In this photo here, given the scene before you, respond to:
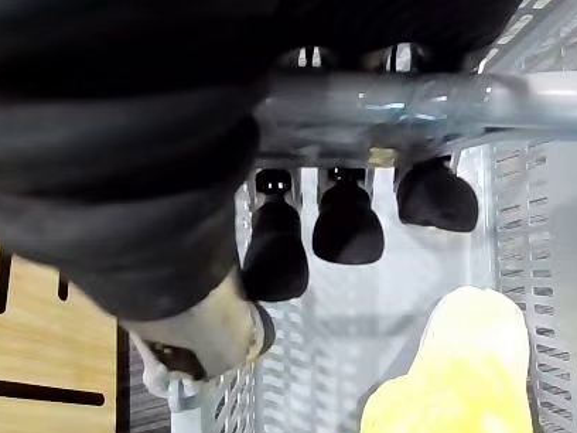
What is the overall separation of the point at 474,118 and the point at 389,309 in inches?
10.28

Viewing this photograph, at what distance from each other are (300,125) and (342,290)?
10.38 inches

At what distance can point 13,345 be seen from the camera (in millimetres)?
389

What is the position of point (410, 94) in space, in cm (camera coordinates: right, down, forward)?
(2.4, -2.4, 8.7)

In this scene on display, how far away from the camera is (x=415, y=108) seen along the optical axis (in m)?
0.09

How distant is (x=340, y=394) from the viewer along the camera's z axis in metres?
0.32

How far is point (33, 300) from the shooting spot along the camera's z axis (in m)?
0.43

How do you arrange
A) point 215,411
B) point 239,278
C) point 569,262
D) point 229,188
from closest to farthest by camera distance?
1. point 229,188
2. point 239,278
3. point 215,411
4. point 569,262

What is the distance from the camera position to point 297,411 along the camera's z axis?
1.094ft

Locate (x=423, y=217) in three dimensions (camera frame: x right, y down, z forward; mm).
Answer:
(37, 0, 119)

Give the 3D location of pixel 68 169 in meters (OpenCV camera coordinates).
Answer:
(-0.024, -0.005, 0.047)

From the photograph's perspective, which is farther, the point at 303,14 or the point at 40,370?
the point at 40,370

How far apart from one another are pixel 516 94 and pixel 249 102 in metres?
0.06

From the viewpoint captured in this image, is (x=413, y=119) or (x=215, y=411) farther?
(x=215, y=411)

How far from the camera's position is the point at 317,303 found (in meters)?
0.34

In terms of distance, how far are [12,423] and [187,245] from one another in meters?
0.42

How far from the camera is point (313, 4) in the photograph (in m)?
0.06

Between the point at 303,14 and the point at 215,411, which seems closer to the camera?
the point at 303,14

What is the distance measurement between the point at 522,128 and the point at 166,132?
78 mm

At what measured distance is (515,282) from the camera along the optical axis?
325mm

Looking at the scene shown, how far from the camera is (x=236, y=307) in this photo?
86 mm

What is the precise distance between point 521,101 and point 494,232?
27.2cm

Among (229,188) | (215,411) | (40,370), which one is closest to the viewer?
(229,188)
